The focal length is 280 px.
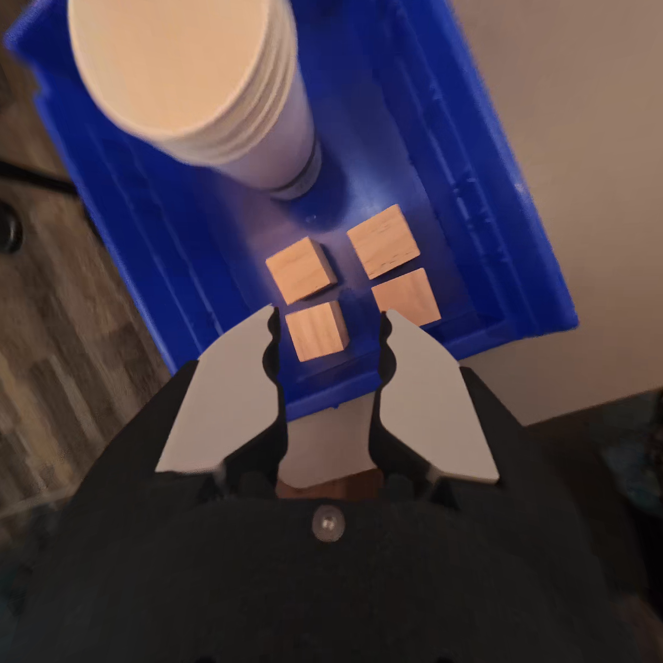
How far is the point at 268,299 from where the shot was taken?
26.2cm

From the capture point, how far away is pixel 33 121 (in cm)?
113.8

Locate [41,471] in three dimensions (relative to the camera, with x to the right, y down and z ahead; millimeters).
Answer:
(-1534, 743, 1473)

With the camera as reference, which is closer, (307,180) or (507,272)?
(507,272)

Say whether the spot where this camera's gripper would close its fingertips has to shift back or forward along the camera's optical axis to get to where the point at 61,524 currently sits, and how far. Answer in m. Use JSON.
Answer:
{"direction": "back", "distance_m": 0.092}

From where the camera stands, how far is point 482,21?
0.651 feet

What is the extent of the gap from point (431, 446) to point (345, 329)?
17.8cm

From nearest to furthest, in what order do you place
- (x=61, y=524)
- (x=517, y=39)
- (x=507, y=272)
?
(x=61, y=524) → (x=507, y=272) → (x=517, y=39)

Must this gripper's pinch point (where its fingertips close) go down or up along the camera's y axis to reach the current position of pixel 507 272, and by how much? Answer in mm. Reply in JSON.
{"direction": "up", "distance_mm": 24}

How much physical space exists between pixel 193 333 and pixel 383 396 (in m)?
0.164

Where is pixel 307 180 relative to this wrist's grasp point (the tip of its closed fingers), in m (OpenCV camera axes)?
(-0.018, -0.109, 0.075)

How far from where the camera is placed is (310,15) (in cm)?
21.5

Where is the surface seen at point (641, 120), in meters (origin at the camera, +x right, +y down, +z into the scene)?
(0.212, -0.144, 0.190)

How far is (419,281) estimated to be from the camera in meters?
0.196

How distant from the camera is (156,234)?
202 millimetres

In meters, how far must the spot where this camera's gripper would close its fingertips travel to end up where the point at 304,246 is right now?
0.086

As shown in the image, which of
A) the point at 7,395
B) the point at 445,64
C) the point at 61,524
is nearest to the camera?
the point at 61,524

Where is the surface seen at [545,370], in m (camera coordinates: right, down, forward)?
(0.175, 0.032, 0.227)

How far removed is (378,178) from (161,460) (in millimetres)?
237

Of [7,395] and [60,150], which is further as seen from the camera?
[7,395]

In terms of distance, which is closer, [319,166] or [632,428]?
[319,166]

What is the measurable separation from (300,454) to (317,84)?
1.085ft

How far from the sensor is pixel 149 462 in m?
0.062

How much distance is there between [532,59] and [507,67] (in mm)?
16

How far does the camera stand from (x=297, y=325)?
219 millimetres

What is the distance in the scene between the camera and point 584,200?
204mm
